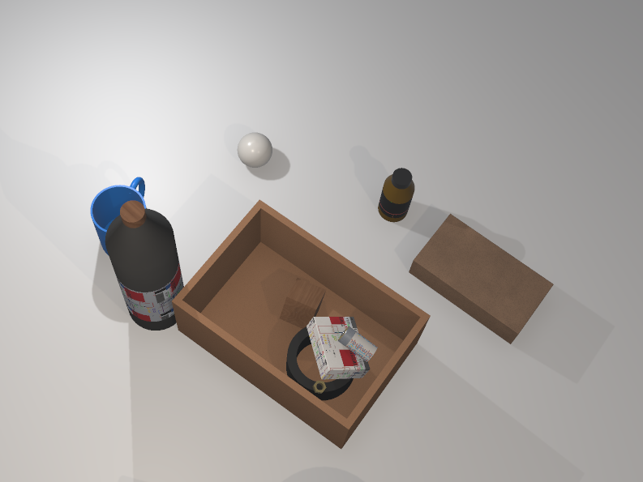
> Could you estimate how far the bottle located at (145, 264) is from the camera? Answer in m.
Its depth is about 1.18m.
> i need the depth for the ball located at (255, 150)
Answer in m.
Depth: 1.47m.
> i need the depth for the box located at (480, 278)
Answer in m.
It's roughly 1.41m from the lens.
